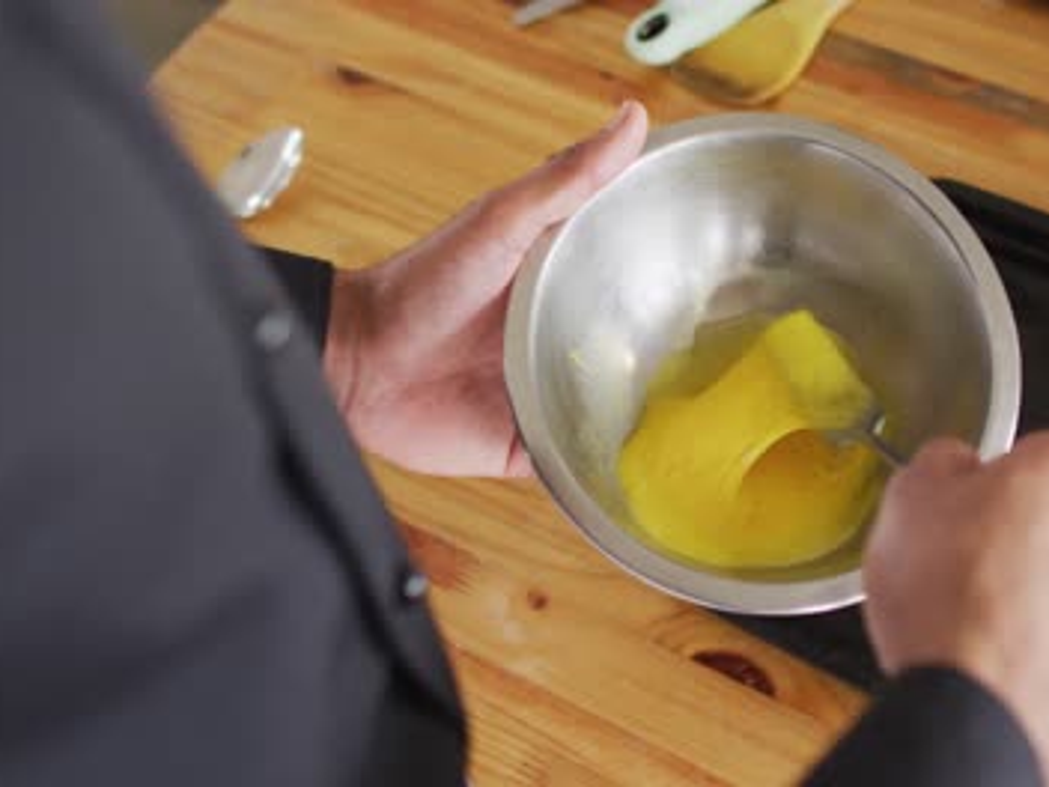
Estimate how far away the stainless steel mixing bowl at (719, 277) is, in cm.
65.8
